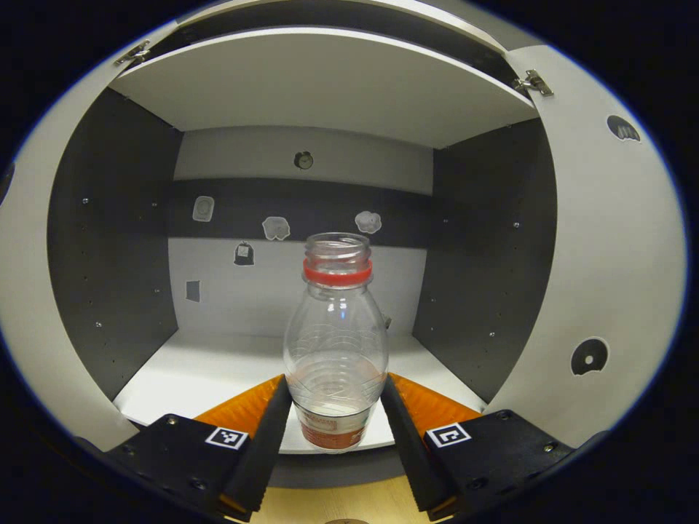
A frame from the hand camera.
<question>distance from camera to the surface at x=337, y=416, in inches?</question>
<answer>4.0 inches</answer>
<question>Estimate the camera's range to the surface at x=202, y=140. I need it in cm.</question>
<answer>30.0 centimeters</answer>
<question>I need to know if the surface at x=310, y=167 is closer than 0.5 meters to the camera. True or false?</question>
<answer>true</answer>
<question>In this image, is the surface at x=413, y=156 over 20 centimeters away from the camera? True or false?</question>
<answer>true</answer>
